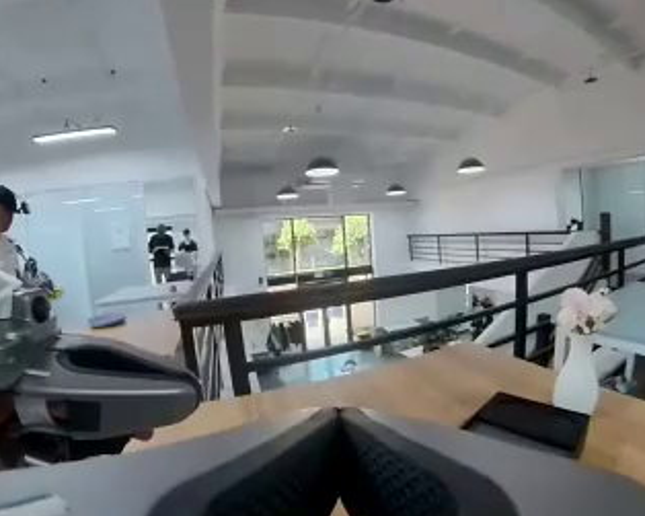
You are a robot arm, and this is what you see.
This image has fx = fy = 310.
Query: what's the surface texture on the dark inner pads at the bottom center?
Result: Bumpy, with a fine repeating pattern
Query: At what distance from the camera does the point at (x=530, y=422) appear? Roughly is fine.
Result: 0.5 m.
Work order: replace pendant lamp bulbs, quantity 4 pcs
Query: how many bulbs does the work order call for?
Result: The work order calls for 4 pcs.
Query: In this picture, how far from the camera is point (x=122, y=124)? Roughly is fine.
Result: 4.6 m.
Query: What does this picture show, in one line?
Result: A gripper's view over a wooden table and a railing into a bright, high-ceilinged indoor space.
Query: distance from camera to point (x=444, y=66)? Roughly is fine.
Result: 4.3 m.
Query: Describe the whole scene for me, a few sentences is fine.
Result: The view is from an upper level with a wooden tabletop in front, holding a white vase of pale flowers and a flat black item. A dark railing separates it from a bright, open white space with dome-shaped hanging lamps and tall windows showing greenery. Another gray gripper-like device is at the left, and people stand in the background on that side.
